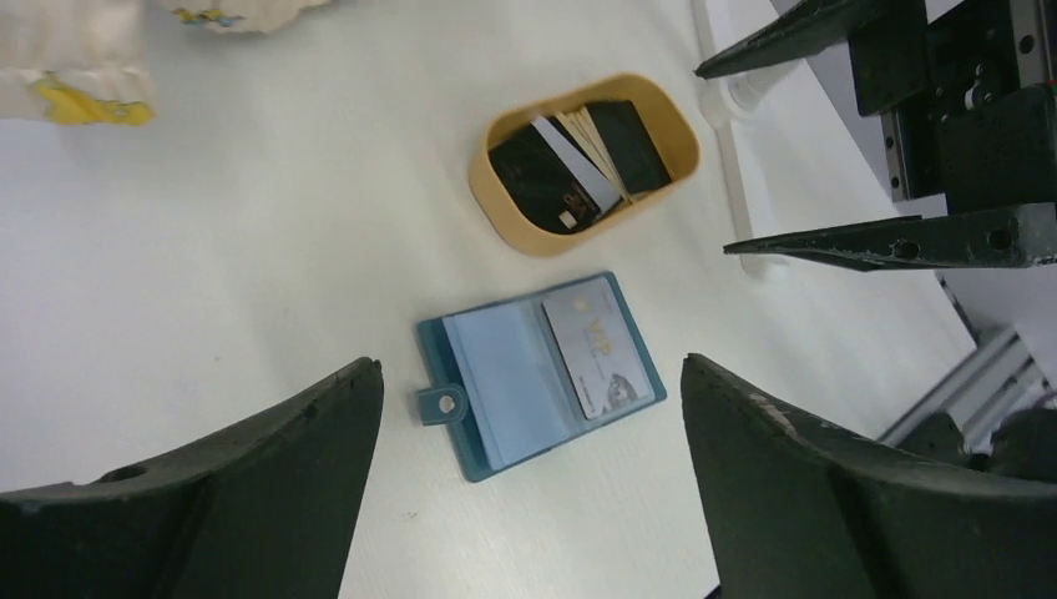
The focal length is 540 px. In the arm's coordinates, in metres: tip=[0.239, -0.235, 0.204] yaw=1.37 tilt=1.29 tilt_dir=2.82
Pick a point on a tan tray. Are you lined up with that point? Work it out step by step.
Tan tray: at (530, 240)
Going straight down, the gripper lands at: (408, 449)
Gap right in the picture ≈ 0.065 m
Gap up in the picture ≈ 0.136 m
Picture right, in the arm's axes = (cos(yaw), sin(yaw)) = (cos(1.37), sin(1.37)) = (0.199, 0.980)
Picture up, in the arm's axes = (-sin(yaw), cos(yaw)) = (-0.980, 0.199)
Move = gap right × picture right + gap up × picture up = 0.065 × (0.199, 0.980) + 0.136 × (-0.980, 0.199) = (-0.120, 0.091) m
New position = tip + move = (0.239, -0.235) + (-0.120, 0.091) = (0.119, -0.144) m
Distance to move = √((-0.120)² + 0.091²) = 0.151 m
Lined up (within 0.02 m)? 0.151 ≥ 0.02, so no
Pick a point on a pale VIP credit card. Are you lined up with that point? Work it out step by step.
Pale VIP credit card: at (600, 355)
Going straight down, the gripper lands at: (408, 449)
Gap right in the picture ≈ 0.124 m
Gap up in the picture ≈ 0.067 m
Picture right, in the arm's axes = (cos(yaw), sin(yaw)) = (cos(1.37), sin(1.37)) = (0.199, 0.980)
Picture up, in the arm's axes = (-sin(yaw), cos(yaw)) = (-0.980, 0.199)
Move = gap right × picture right + gap up × picture up = 0.124 × (0.199, 0.980) + 0.067 × (-0.980, 0.199) = (-0.041, 0.135) m
New position = tip + move = (0.239, -0.235) + (-0.041, 0.135) = (0.198, -0.100) m
Distance to move = √((-0.041)² + 0.135²) = 0.141 m
Lined up (within 0.02 m)? 0.141 ≥ 0.02, so no
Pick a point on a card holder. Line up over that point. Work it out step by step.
Card holder: at (515, 379)
Going straight down, the gripper lands at: (408, 449)
Gap right in the picture ≈ 0.062 m
Gap up in the picture ≈ 0.044 m
Picture right, in the arm's axes = (cos(yaw), sin(yaw)) = (cos(1.37), sin(1.37)) = (0.199, 0.980)
Picture up, in the arm's axes = (-sin(yaw), cos(yaw)) = (-0.980, 0.199)
Move = gap right × picture right + gap up × picture up = 0.062 × (0.199, 0.980) + 0.044 × (-0.980, 0.199) = (-0.031, 0.070) m
New position = tip + move = (0.239, -0.235) + (-0.031, 0.070) = (0.208, -0.165) m
Distance to move = √((-0.031)² + 0.070²) = 0.077 m
Lined up before the move (within 0.02 m)? 0.077 ≥ 0.02, so no
